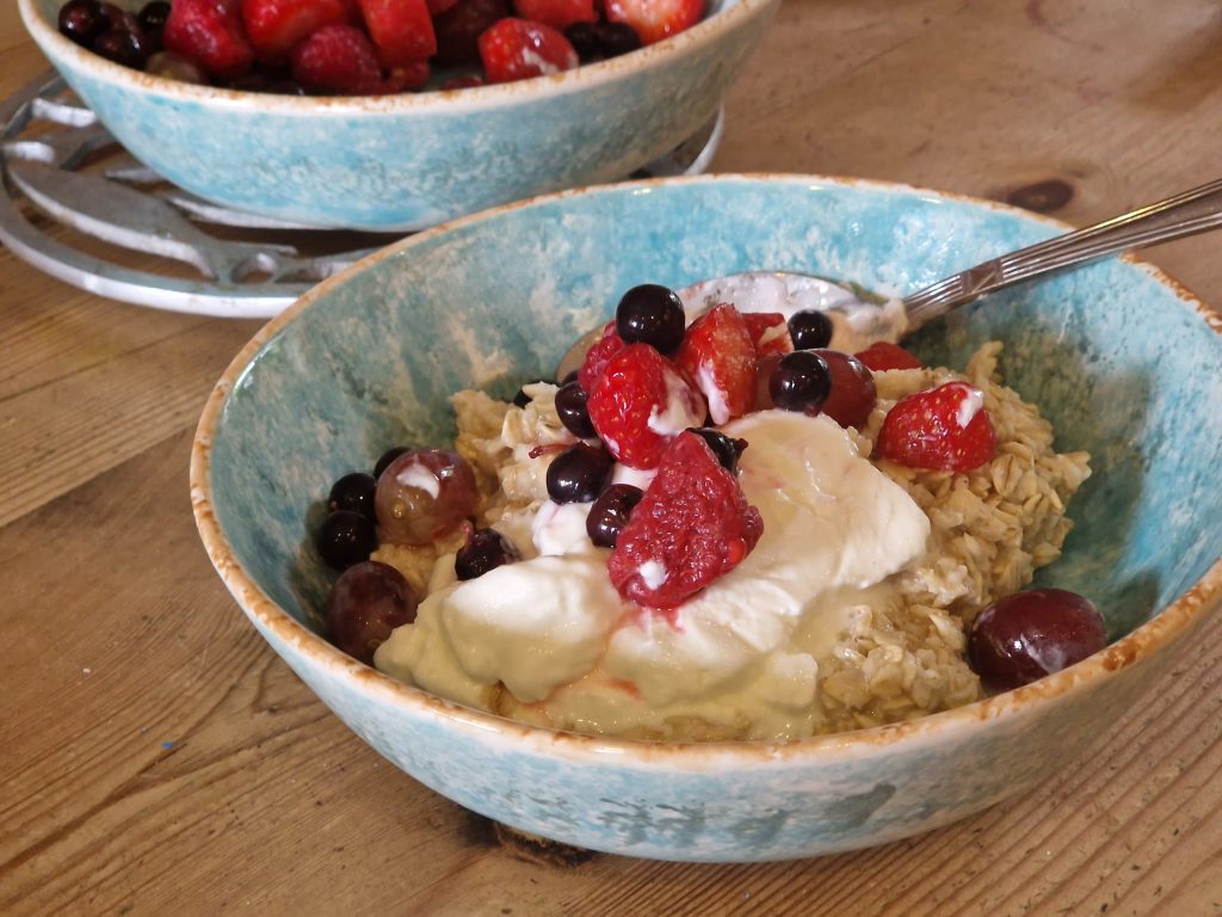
- What's the length of the vector from the blueberry seen at (652, 318) to the red strawberry seen at (683, 528)? Answer in millimeters. Digits only.
= 51
- distance from camera to the red grape seen at (1032, 635)? Answer in millimeters. Digits only.
= 251
- What's the 3D distance the white yogurt dollop seen at (713, 631) to the red grape seen at (1032, 635)? Answer in millimeters. Digits only.
= 45
- Am I right that the white yogurt dollop is closer to the camera than the blueberry seen at (652, 318), or not?
= yep
- How far apart are point (116, 732) and point (680, 545) in real space, point to point? Answer in millimeters. Digits only.
= 96
- For point (1088, 412) and the red strawberry seen at (683, 528), how much farther from the camera is the first? Answer in millimeters. Digits only.
= 54
- Is point (680, 545) at less than 300 mm from the camera?
= yep
- What's the distance to point (993, 512) from the camera position? Answer in millimeters. Digits only.
= 277
